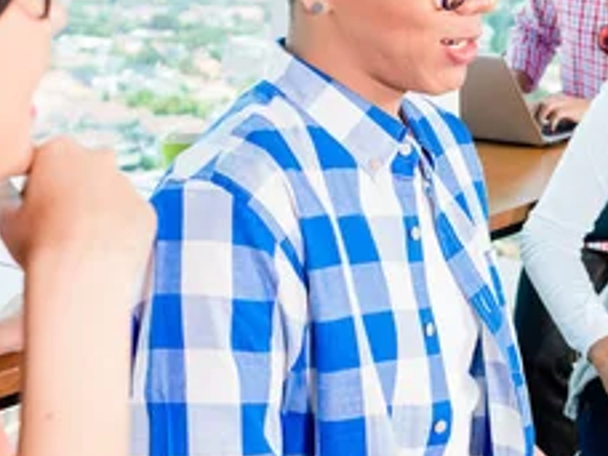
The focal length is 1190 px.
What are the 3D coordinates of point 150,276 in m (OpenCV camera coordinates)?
(-0.13, 0.04, 0.99)

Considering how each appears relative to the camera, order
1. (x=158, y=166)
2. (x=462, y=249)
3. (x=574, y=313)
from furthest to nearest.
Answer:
(x=158, y=166)
(x=574, y=313)
(x=462, y=249)

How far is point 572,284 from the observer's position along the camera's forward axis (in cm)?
184

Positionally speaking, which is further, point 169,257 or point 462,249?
point 462,249

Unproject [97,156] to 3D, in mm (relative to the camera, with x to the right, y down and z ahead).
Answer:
(-134, -47, 781)

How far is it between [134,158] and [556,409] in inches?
40.3

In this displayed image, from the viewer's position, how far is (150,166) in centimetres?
215

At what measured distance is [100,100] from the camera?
2.02 m

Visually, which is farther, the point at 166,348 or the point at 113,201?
the point at 166,348

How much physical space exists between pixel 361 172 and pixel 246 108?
123 mm

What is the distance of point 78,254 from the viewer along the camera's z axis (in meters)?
0.70

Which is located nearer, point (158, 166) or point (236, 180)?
point (236, 180)

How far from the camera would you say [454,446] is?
45.9 inches

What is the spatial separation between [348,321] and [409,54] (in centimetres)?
28

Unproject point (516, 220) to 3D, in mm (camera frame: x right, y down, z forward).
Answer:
(359, -14, 1995)

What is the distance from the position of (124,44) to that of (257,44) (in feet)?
1.31

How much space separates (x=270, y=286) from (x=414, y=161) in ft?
0.88

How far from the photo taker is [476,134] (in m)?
2.51

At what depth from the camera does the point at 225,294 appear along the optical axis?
98cm

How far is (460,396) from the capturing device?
46.3 inches

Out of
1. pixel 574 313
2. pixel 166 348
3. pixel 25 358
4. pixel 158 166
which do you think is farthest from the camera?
pixel 158 166

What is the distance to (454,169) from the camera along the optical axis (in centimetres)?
130

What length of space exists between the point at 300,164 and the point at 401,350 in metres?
0.19
